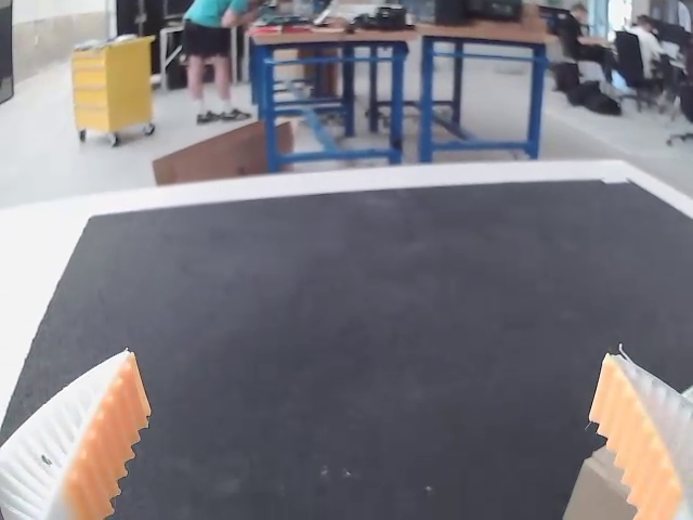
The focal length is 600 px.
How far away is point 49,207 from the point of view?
932 mm

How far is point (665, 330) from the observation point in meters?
0.578

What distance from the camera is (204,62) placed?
4.883 metres

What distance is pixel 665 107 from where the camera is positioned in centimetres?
626.8

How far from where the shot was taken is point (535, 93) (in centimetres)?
334.6

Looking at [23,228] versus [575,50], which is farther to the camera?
[575,50]

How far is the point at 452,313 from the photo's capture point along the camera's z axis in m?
0.615

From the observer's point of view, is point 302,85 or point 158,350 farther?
point 302,85

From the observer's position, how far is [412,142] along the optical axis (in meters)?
3.975

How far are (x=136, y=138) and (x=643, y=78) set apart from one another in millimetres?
5695

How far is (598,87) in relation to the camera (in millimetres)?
6436

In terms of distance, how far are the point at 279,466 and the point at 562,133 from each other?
517.0 cm

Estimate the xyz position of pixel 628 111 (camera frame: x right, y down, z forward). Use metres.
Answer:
(3.150, -1.976, 6.532)

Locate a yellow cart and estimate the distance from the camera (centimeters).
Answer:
(112,77), 399.5 centimeters

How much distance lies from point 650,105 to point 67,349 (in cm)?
725.5

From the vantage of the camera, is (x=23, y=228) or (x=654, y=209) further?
(x=654, y=209)

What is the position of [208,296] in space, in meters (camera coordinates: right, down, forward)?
(-0.183, 0.028, 0.643)

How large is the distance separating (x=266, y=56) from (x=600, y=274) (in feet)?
8.009
